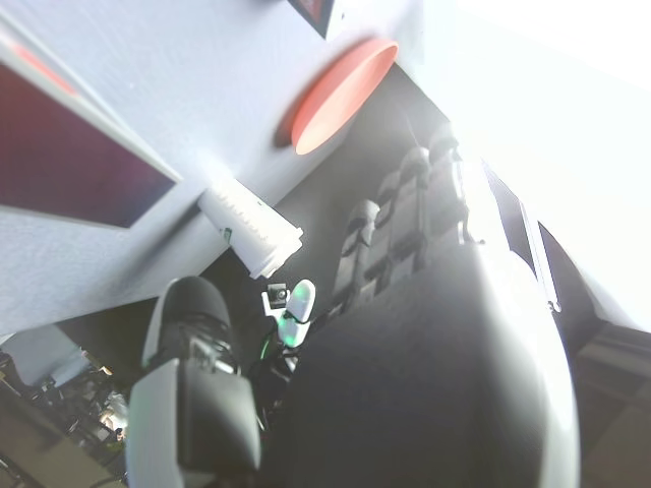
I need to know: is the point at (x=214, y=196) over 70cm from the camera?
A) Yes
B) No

B) No

